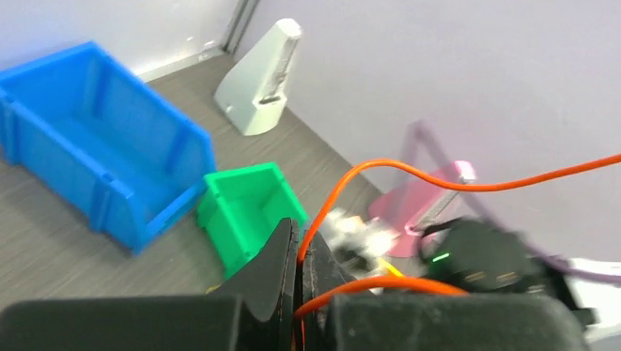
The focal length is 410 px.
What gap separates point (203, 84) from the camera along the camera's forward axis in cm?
76.6

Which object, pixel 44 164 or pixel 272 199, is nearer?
pixel 44 164

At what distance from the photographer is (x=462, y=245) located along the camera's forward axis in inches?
11.24

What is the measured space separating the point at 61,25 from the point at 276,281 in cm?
56.5

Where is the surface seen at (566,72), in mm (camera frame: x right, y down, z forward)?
(402, -162, 638)

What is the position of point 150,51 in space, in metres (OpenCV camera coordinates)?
(-0.276, -0.215, 0.701)

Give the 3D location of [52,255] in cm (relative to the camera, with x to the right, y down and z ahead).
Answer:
(-29.8, 9.3, 46.1)

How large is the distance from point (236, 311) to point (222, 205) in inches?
19.72

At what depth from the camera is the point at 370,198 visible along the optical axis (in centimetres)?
80.7

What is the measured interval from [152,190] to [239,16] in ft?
1.49

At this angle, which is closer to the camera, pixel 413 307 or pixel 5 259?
pixel 413 307

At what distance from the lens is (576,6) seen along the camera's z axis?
1.952 feet

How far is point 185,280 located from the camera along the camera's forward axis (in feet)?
1.71

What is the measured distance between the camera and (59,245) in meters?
0.47

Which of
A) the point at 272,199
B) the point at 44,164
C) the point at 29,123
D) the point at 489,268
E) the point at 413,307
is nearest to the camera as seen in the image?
the point at 413,307

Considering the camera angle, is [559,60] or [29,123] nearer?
[29,123]

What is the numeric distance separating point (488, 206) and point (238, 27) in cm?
63.2

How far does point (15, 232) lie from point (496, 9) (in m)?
0.74

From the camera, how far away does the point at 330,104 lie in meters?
0.86

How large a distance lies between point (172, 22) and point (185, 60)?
0.10 metres

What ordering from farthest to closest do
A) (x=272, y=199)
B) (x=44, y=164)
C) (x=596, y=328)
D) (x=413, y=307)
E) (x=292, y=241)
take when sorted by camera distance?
(x=272, y=199)
(x=44, y=164)
(x=596, y=328)
(x=292, y=241)
(x=413, y=307)

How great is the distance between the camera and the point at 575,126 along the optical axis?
66.5 centimetres

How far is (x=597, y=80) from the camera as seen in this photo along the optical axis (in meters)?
0.62
